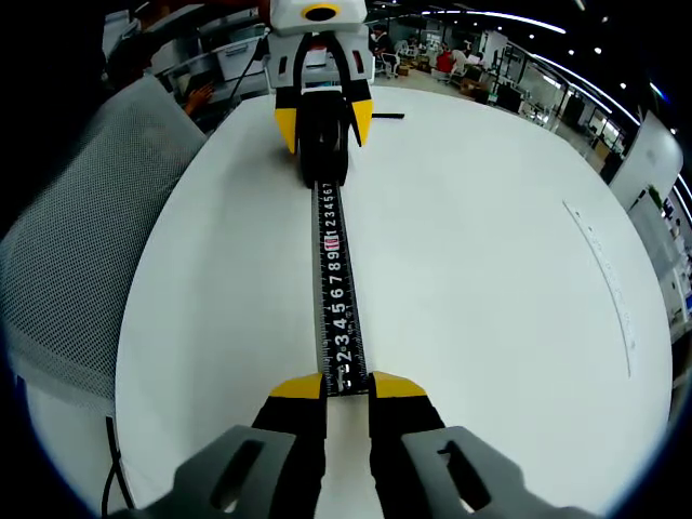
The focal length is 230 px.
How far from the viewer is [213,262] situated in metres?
0.164

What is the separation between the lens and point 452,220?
0.191m

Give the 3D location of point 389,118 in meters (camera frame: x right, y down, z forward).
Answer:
(0.065, -0.242, 0.311)

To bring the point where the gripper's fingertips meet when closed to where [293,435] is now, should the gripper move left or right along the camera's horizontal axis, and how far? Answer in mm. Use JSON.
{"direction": "left", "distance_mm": 21}

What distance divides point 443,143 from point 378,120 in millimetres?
108

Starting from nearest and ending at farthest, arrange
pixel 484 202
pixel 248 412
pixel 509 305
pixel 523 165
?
pixel 248 412, pixel 509 305, pixel 484 202, pixel 523 165

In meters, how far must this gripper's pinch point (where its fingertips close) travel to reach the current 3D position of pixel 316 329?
0.036

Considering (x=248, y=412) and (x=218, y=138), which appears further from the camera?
(x=218, y=138)

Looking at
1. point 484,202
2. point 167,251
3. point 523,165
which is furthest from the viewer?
point 523,165

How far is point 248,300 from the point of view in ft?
0.485

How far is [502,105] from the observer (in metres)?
2.725

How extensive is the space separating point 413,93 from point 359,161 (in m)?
0.390

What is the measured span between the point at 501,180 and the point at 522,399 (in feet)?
0.841

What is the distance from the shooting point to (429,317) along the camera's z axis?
144 mm

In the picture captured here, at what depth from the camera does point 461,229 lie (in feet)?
0.607

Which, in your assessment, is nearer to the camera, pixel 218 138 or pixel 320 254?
pixel 320 254

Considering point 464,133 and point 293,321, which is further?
point 464,133

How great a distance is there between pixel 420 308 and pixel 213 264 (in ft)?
0.530

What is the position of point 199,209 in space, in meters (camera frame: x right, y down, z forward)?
(-0.158, -0.061, 0.198)

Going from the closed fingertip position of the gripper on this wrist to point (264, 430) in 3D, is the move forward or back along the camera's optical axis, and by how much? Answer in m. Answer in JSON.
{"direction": "back", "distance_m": 0.072}

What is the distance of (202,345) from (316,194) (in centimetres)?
15.3

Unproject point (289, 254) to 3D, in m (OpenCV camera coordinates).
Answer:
(-0.046, -0.010, 0.168)

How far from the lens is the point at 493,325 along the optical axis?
139mm

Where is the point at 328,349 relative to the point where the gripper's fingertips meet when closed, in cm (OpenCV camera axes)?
(-1.6, -1.5, -0.2)

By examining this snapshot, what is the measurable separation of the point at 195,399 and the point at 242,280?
9.5 centimetres

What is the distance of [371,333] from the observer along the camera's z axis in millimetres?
138

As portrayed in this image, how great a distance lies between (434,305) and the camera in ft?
0.486
